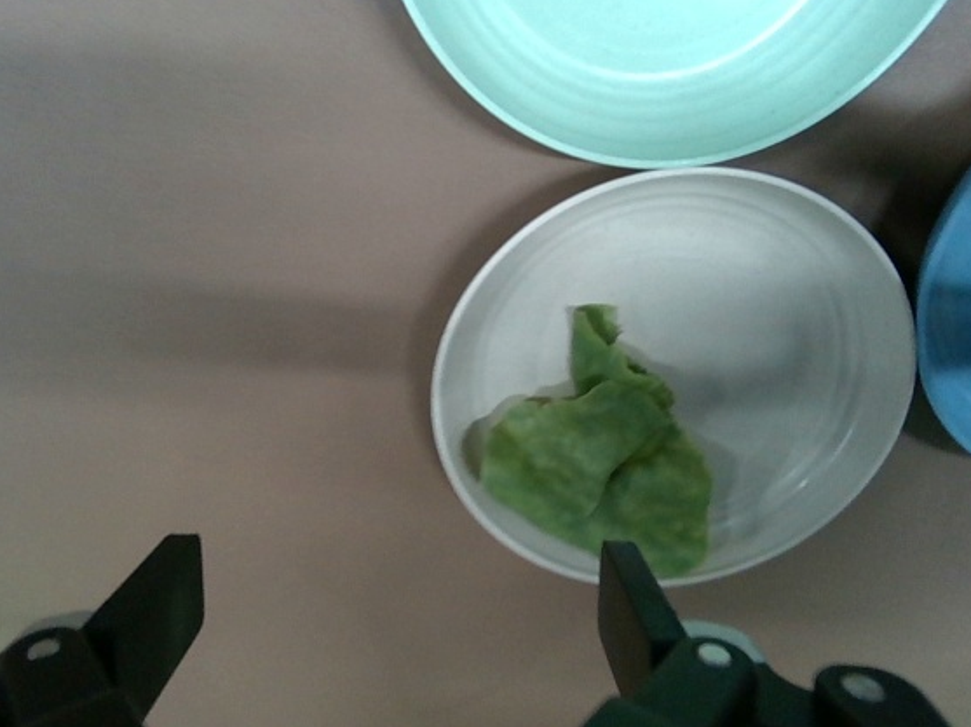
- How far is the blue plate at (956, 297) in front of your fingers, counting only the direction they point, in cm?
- 11.8 cm
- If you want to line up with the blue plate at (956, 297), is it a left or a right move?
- right
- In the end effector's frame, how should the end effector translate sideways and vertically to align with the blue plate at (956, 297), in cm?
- 22.1 cm to the right, 6.1 cm up
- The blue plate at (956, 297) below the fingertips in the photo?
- no
